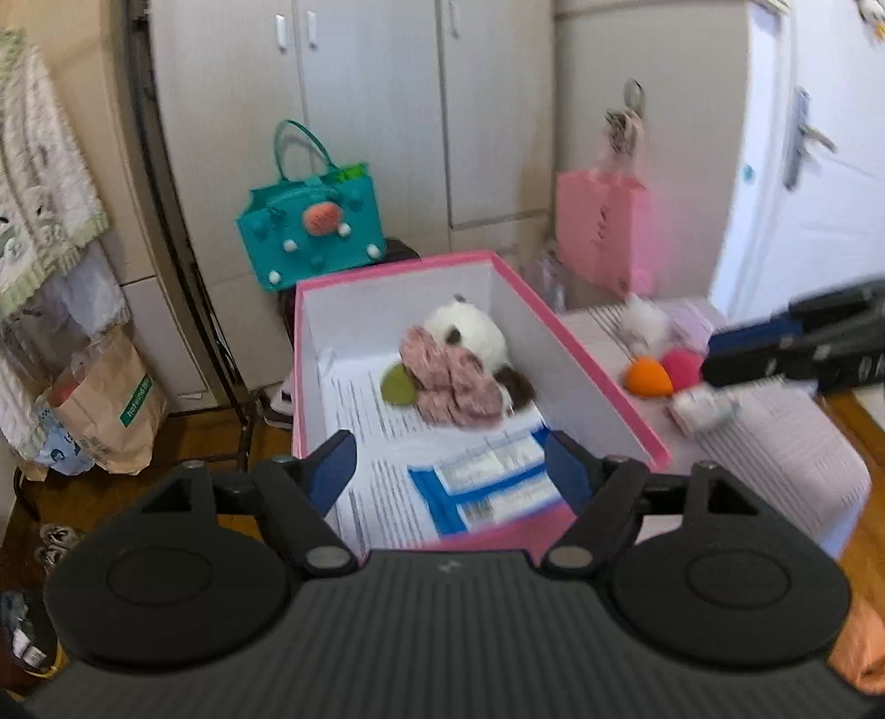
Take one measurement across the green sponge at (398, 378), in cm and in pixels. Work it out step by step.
Physical size ≈ 4.2 cm
Edges: (398, 362), (398, 406)
Apparent size = 406 − 362 = 44 px
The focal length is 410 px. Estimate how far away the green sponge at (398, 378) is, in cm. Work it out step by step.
Distance = focal length × physical size / apparent size = 410 × 4.2 / 44 = 39.1 cm
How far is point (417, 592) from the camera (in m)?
0.052
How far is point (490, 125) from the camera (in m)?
1.027
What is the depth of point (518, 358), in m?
0.413
